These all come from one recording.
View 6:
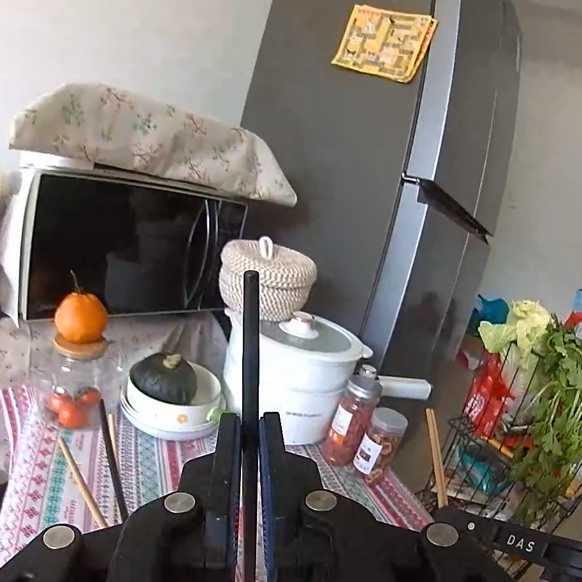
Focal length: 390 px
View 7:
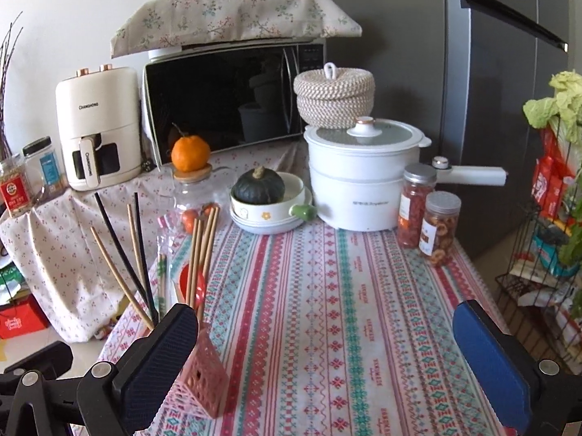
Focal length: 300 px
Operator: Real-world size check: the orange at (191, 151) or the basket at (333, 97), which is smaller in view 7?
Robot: the orange
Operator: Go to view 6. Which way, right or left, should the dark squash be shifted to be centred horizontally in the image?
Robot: right
